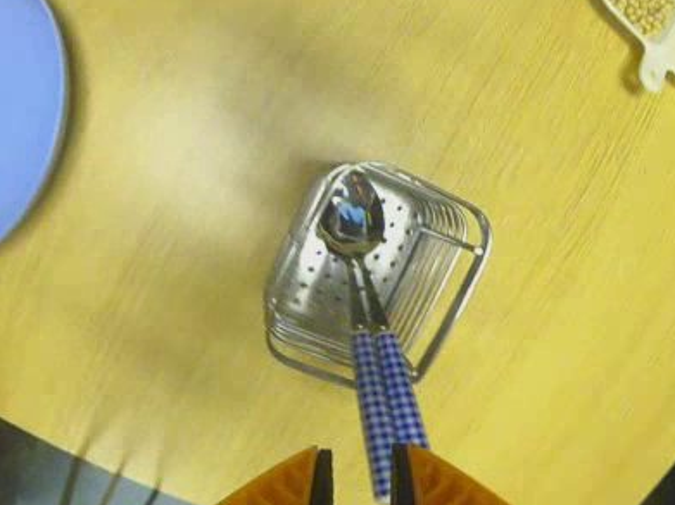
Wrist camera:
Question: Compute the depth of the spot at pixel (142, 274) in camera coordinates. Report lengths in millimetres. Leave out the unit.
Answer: 316

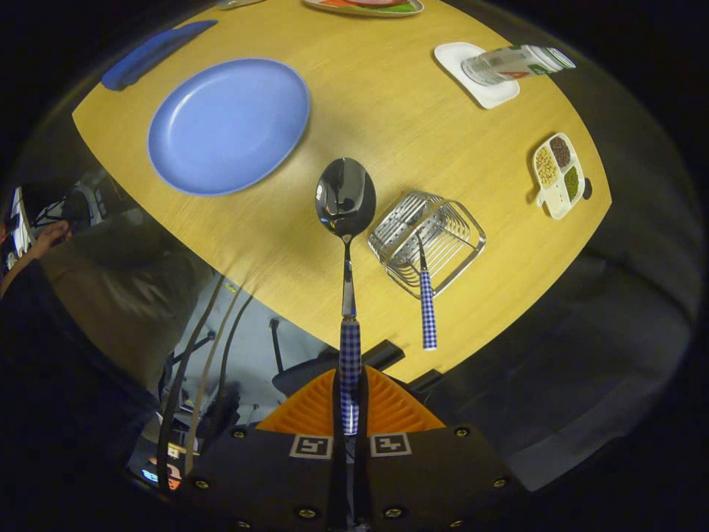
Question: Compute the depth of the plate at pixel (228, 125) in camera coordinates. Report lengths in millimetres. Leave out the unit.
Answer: 211

